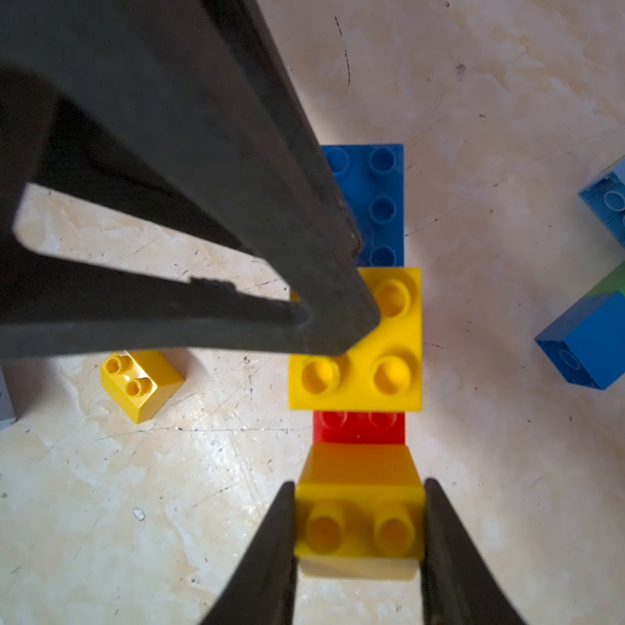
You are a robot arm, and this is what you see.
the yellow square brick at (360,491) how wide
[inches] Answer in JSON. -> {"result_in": 1.2}
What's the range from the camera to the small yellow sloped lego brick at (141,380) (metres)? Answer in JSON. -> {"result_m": 0.186}
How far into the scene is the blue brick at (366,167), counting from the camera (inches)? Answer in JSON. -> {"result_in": 4.9}
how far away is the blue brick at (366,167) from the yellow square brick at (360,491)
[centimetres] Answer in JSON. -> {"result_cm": 9.6}
